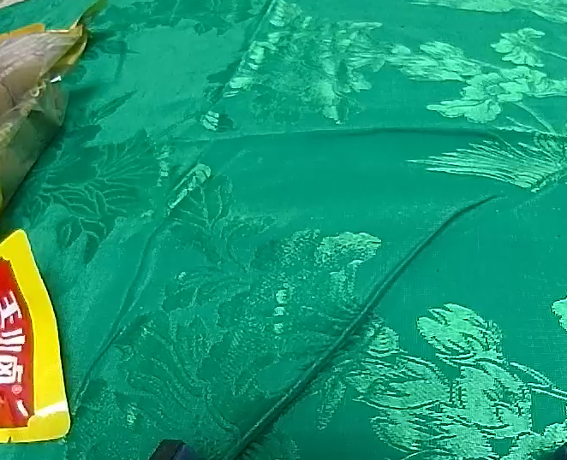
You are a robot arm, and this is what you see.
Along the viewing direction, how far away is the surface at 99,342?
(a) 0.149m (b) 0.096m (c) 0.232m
a
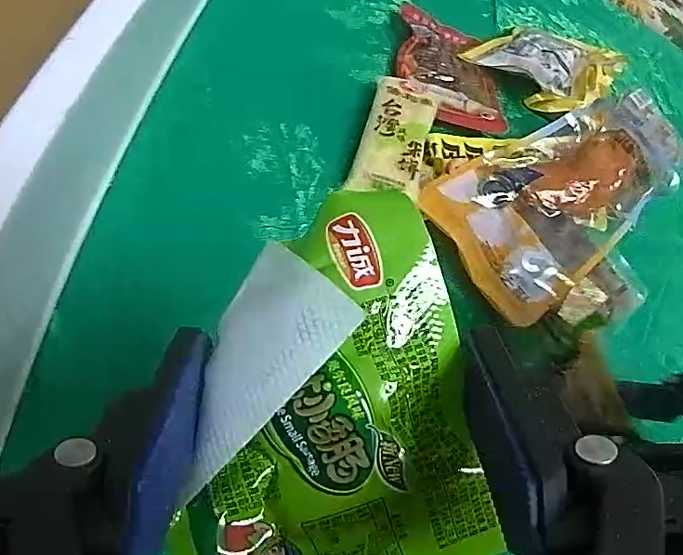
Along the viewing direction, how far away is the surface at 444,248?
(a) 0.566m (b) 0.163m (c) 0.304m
c
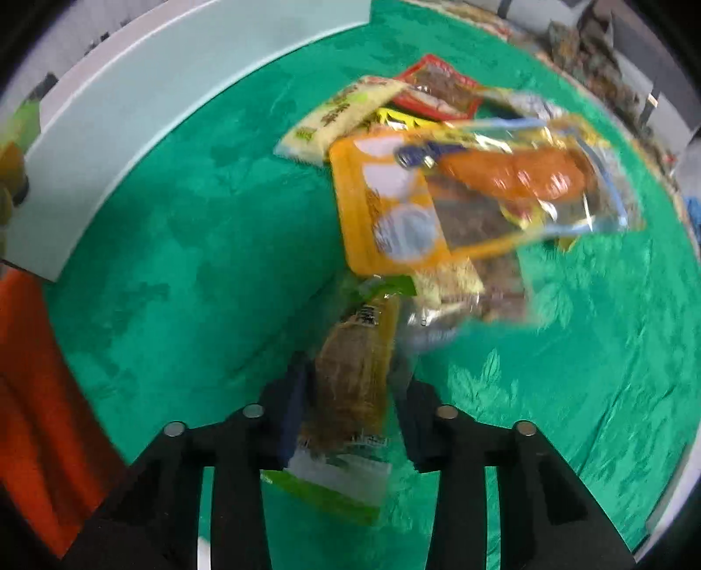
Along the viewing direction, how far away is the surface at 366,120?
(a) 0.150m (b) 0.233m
a
